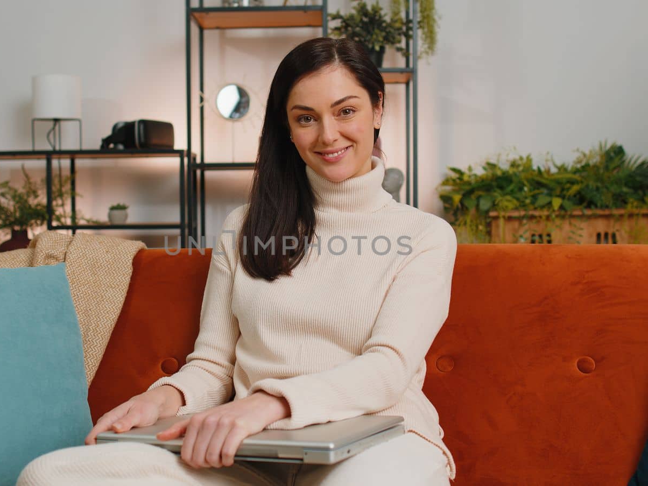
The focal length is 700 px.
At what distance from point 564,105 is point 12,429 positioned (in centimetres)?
334

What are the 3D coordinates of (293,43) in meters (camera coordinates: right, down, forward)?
(-0.17, -1.10, 3.83)

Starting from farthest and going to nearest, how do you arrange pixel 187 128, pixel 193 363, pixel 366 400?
1. pixel 187 128
2. pixel 193 363
3. pixel 366 400

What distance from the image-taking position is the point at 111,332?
1506 mm

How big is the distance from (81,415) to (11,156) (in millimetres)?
2655

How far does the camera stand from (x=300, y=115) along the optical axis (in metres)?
1.32

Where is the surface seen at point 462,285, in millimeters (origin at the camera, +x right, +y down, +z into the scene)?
(279, 86, 1422)

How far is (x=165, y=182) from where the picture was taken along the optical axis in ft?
12.8

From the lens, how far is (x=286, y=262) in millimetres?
1295

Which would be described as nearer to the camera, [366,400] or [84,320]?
[366,400]

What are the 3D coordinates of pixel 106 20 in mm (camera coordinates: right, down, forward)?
(-1196, -1228, 3777)

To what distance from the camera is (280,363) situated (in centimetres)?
120

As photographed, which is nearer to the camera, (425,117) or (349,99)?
(349,99)

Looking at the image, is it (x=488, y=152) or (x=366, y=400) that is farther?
(x=488, y=152)

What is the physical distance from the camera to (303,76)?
130 centimetres

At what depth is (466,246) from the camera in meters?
1.45

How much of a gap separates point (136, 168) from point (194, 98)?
0.51 meters

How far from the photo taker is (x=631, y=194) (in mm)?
3327

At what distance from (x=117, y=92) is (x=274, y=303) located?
296 cm

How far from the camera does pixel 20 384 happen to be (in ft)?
3.80

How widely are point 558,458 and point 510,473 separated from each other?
0.31 feet

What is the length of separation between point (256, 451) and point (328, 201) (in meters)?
0.62

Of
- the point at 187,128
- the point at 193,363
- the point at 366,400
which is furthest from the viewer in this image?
the point at 187,128
